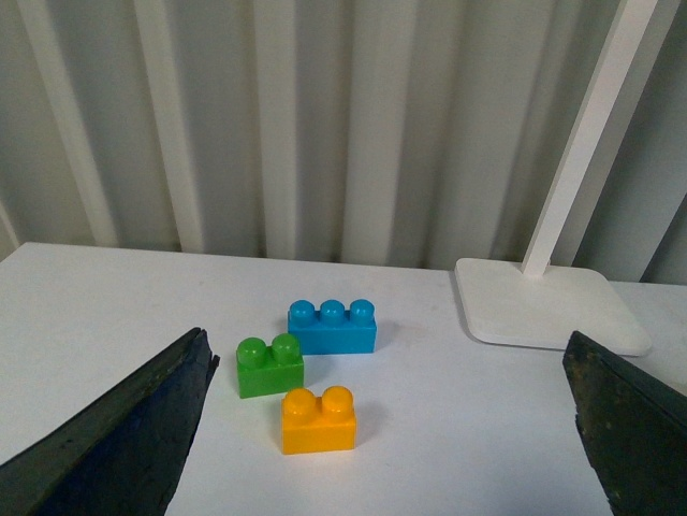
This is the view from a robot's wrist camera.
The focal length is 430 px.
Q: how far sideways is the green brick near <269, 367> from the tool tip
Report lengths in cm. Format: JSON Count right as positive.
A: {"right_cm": -8.0}
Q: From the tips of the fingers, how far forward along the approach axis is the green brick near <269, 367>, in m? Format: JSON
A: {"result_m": 0.231}
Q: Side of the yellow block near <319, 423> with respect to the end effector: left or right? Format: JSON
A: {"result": "left"}
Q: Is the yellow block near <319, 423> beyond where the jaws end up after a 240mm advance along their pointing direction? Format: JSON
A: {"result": false}
